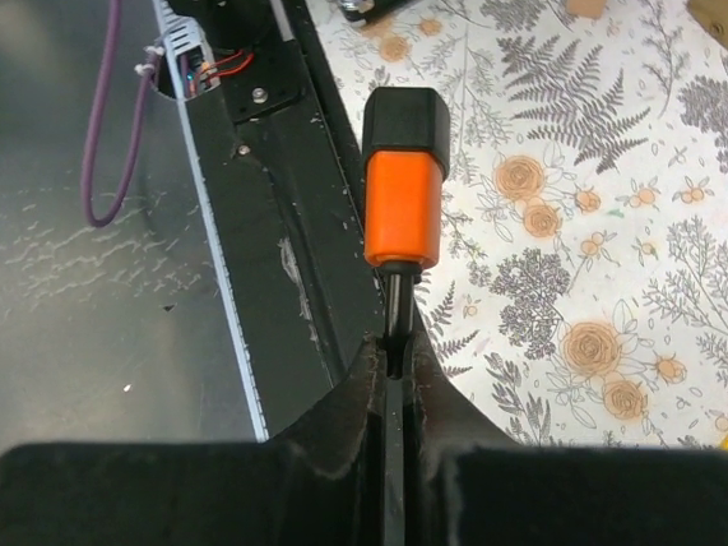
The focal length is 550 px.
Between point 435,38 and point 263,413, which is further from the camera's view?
point 435,38

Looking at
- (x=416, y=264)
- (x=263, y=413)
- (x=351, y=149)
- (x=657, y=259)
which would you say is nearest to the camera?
(x=416, y=264)

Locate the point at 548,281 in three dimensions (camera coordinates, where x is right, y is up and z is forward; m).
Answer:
(0.142, -0.006, 0.413)

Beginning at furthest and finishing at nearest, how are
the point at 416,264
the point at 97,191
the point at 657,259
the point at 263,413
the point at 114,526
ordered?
the point at 97,191
the point at 263,413
the point at 657,259
the point at 416,264
the point at 114,526

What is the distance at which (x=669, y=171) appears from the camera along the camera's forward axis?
1.355 ft

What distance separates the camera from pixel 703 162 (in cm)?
40.9

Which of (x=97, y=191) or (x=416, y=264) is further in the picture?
(x=97, y=191)

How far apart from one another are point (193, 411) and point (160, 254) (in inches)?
5.66

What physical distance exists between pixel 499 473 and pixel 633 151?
45.7cm

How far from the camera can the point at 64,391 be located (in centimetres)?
48.7

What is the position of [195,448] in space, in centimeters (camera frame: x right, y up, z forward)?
(-1.0, -1.1, 3.5)

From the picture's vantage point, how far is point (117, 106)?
56.4 centimetres

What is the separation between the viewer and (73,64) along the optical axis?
1.956 ft

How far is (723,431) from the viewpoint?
1.168 ft

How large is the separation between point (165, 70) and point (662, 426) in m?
0.55

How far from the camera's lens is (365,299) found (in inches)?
17.43

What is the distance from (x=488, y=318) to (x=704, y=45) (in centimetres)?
29.1

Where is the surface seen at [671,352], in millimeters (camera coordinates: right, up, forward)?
(219, -57, 378)

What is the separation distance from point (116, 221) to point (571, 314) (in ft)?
1.34

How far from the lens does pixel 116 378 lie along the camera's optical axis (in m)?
0.48

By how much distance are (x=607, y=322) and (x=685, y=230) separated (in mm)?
93

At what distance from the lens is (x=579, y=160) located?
434 millimetres
